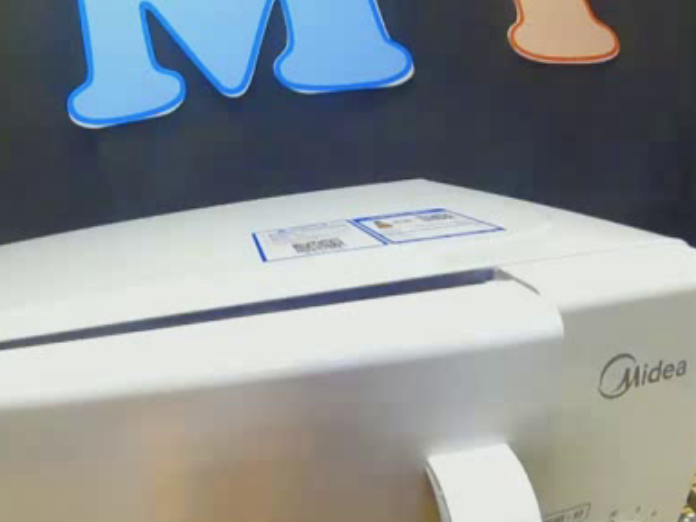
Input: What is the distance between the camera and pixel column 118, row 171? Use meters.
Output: 0.523 meters
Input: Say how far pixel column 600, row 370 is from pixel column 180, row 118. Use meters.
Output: 0.489 meters
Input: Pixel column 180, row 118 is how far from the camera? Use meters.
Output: 0.532 meters
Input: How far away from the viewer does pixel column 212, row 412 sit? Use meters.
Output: 0.112 meters
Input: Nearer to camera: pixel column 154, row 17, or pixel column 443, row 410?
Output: Pixel column 443, row 410
